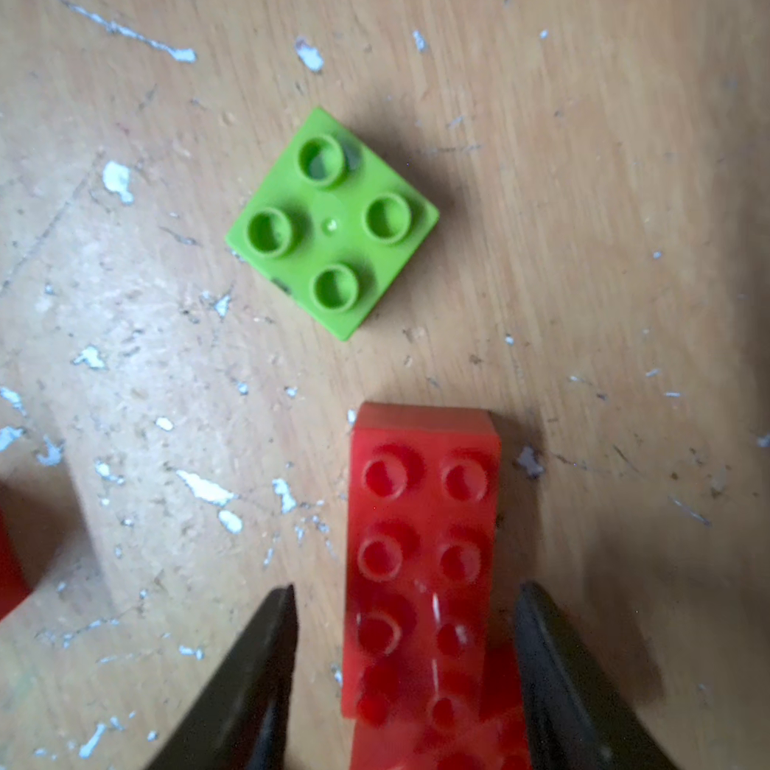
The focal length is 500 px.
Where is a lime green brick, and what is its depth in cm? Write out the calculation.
Position in the image: (332, 226)
Endpoints: (269, 172), (395, 277)
Size in pixels = sqrt((395 - 269)^2 + (277 - 172)^2) = 164 px
Actual size: about 3.0 cm
Distance = focal length * actual size / size in pixels = 500 * 3.0 / 164 = 9.1 cm
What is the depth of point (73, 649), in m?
0.130
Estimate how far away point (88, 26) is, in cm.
11.0
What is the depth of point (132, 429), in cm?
12.1
